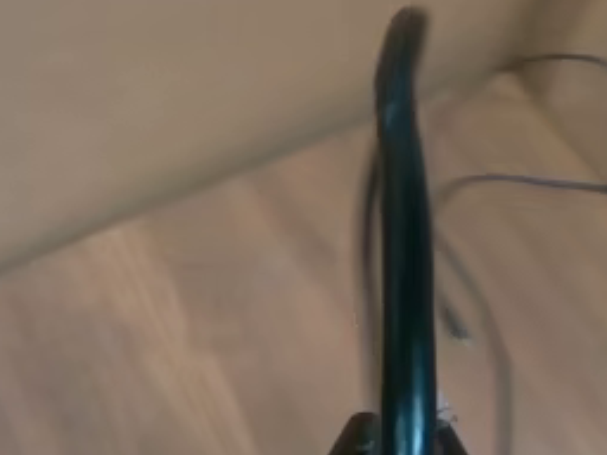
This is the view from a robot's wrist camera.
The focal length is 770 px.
Prompt: Compute the depth of the point at (72, 434) in camera coordinates. No need to be exact.
Response: ~56 centimetres

Prompt: Distance from camera to the point at (214, 157): does it exceed 30 centimetres? Return a boolean.
Response: True

Prompt: At what distance from the camera does the point at (435, 69) appear? No need to be exact.
Response: ~70 centimetres

Prompt: Does the gap between the lens and the point at (13, 202) exceed 100 centimetres? Return a boolean.
Response: False

Prompt: I'm trying to figure out if the point at (69, 430) or the point at (340, 190) is closer to the camera. Which?
Response: The point at (69, 430)

Prompt: How far away from the viewer does the point at (114, 157) sit? No need to be exact.
Response: ~59 centimetres

Prompt: Judging from the image, how far is the point at (435, 69) from the point at (72, 434)? No need to be exact.
Response: ~42 centimetres

